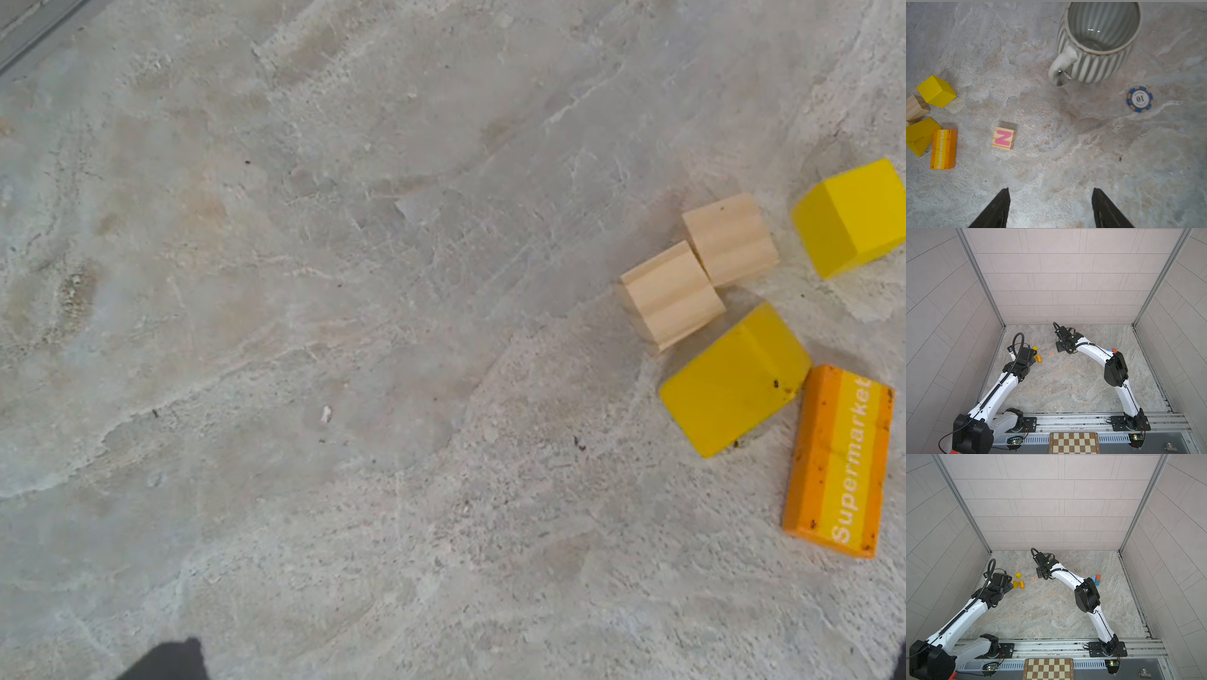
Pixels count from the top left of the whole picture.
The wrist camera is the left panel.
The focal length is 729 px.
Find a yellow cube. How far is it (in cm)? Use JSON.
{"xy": [858, 220], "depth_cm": 27.2}
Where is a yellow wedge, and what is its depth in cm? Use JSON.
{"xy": [733, 380], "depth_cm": 25.6}
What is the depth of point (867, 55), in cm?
33.4
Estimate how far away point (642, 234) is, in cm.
29.3
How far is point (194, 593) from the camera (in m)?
0.234
